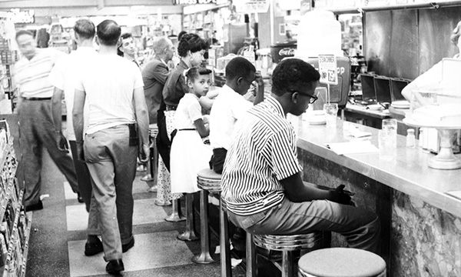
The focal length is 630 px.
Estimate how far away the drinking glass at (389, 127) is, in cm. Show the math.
Endpoints: (389, 118), (389, 133)
Physical span ≈ 8.9 cm
Apparent span = 133 − 118 = 15 px
Depth = focal length × physical span ÷ apparent span = 630 × 8.9 ÷ 15 = 373.8 cm
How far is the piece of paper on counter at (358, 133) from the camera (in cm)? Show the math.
Endpoints: (345, 126), (370, 136)
Physical span ≈ 18.2 cm
Apparent span = √((370 − 345)² + (136 − 126)²) = 27 px
Depth = focal length × physical span ÷ apparent span = 630 × 18.2 ÷ 27 = 424.7 cm
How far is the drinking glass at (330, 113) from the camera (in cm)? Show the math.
Endpoints: (331, 103), (331, 127)
Physical span ≈ 18.4 cm
Apparent span = 127 − 103 = 24 px
Depth = focal length × physical span ÷ apparent span = 630 × 18.4 ÷ 24 = 483.0 cm
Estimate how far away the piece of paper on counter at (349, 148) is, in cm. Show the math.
Endpoints: (329, 149), (375, 145)
Physical span ≈ 26.6 cm
Apparent span = √((375 − 329)² + (149 − 145)²) = 46 px
Depth = focal length × physical span ÷ apparent span = 630 × 26.6 ÷ 46 = 364.3 cm
